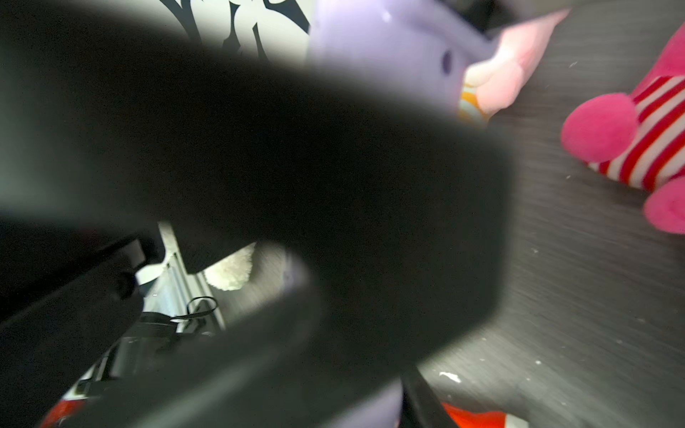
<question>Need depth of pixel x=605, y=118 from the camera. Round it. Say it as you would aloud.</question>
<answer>sixteen centimetres</answer>
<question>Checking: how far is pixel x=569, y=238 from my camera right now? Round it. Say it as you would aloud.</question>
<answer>twenty centimetres</answer>
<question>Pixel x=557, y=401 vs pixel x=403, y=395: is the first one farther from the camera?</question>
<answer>yes</answer>
